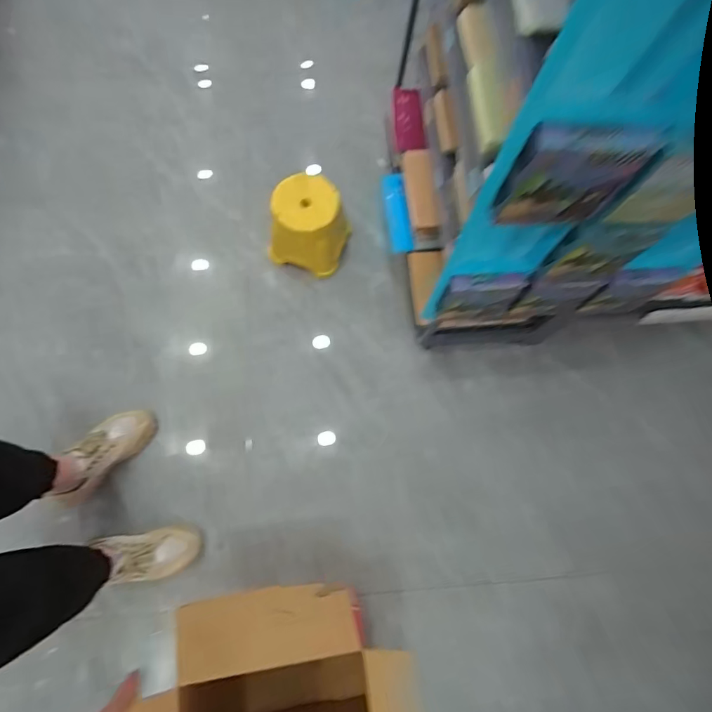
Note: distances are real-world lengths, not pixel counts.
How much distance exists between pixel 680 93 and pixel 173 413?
1.10 m

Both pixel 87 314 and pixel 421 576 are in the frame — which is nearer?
pixel 421 576

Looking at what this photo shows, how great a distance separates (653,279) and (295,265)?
79.9 centimetres

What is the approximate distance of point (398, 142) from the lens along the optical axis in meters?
1.12

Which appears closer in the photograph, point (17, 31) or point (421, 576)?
point (421, 576)

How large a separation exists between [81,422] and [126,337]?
0.774 ft

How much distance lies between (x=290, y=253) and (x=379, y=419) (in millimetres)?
474

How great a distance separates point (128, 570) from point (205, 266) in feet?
2.44

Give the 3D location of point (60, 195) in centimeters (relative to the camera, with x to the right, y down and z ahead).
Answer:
(-82.9, -44.9, 122.2)

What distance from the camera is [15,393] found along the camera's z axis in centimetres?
104.5

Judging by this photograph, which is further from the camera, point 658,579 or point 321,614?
point 658,579

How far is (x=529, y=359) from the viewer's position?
1.11 meters

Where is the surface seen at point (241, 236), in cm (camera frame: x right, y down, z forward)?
(-30.8, -32.2, 117.9)

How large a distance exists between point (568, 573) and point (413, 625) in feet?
1.21

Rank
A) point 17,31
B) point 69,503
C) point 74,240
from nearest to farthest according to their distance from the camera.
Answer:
point 69,503
point 74,240
point 17,31

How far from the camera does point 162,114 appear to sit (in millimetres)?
1257

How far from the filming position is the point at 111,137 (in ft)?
4.20

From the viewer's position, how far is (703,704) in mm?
1017

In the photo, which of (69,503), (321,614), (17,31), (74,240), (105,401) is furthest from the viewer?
(17,31)

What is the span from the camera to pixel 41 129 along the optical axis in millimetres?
1330

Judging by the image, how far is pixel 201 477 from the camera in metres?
1.05

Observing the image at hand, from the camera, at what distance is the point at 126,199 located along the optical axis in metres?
1.23

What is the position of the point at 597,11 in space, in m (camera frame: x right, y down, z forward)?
(0.154, -0.219, 0.278)
